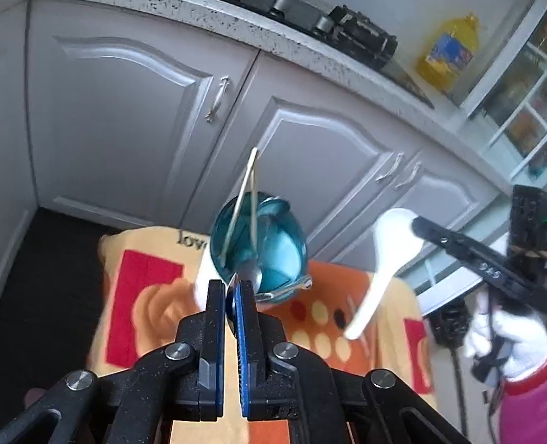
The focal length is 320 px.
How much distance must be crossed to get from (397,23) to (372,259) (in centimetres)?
87.8

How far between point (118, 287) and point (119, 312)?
34mm

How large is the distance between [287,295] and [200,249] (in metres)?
0.177

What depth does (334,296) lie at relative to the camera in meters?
0.528

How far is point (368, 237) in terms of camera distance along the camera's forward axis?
99.3 centimetres

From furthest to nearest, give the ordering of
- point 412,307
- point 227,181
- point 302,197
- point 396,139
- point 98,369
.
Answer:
point 302,197, point 227,181, point 396,139, point 412,307, point 98,369

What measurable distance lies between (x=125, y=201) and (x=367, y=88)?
0.662 metres

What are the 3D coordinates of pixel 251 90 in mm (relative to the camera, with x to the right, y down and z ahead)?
(-37, -251, 566)

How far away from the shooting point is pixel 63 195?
2.465 feet

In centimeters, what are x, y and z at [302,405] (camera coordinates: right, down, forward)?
(0.8, 4.1, 6.3)

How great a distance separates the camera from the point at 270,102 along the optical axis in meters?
0.592

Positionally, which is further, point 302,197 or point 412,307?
point 302,197

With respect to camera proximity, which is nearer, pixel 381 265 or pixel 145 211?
pixel 381 265

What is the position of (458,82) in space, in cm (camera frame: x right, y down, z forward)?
(80.1, -56.7, 106.8)

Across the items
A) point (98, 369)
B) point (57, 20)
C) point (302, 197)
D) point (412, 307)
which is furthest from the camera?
point (302, 197)

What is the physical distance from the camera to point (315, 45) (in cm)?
50.8

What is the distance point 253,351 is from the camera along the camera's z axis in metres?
0.083

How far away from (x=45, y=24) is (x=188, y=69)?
0.985 feet

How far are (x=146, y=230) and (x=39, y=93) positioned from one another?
42.5 centimetres

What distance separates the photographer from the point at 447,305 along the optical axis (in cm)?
103.6

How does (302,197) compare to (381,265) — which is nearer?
(381,265)

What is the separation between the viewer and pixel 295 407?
6.9 centimetres

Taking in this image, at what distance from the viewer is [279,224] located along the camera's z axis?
0.393 metres
